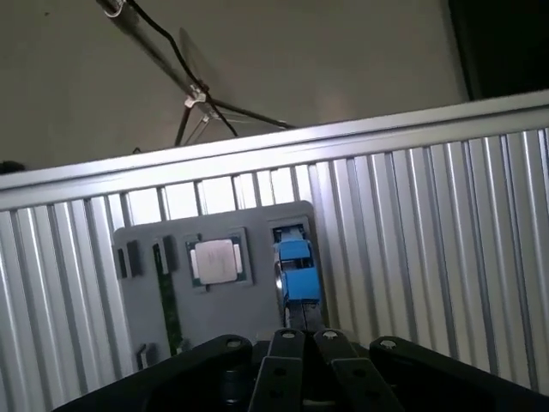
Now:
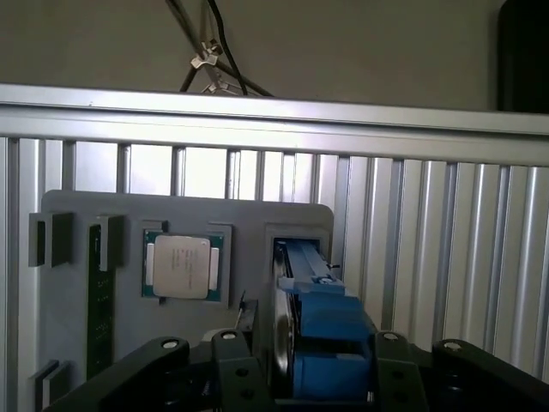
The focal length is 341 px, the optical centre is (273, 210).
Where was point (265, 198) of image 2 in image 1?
[263, 204]
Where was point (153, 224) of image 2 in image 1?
[191, 237]
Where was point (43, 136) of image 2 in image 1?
[105, 193]
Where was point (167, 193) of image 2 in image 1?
[196, 214]
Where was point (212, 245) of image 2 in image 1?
[233, 242]
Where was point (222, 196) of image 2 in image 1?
[234, 208]
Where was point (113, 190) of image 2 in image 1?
[159, 220]
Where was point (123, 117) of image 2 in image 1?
[155, 169]
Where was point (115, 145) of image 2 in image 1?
[154, 189]
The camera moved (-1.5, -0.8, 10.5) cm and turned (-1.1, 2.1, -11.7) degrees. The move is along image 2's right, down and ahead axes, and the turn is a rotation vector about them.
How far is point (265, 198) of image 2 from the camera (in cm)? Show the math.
In image 1: (263, 204)
Lens distortion: small
With the camera's turn undone = (263, 204) rotated by (1.1, -2.1, 11.7) degrees = (253, 194)
Disparity in x = 253 − 265 = -12 px
Pixels from centre = 253 − 273 = -20 px
Depth = (focal length × move right − pixels from centre × move ahead) ÷ disparity = (341 × (-1.5) − (-20) × 10.5) ÷ (-12) = (-511.5 − (-210)) ÷ (-12) = -301.5 ÷ (-12) = 25.1 cm
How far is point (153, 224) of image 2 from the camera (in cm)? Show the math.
In image 1: (191, 237)
Lens distortion: small
With the camera's turn undone = (191, 237) rotated by (1.1, -2.1, 11.7) degrees = (175, 212)
Disparity in x = 175 − 153 = 22 px
Pixels from centre = 175 − 273 = -98 px
Depth = (focal length × move right − pixels from centre × move ahead) ÷ disparity = (341 × (-1.5) − (-98) × 10.5) ÷ 22 = (-511.5 − (-1029)) ÷ 22 = 517.5 ÷ 22 = 23.5 cm
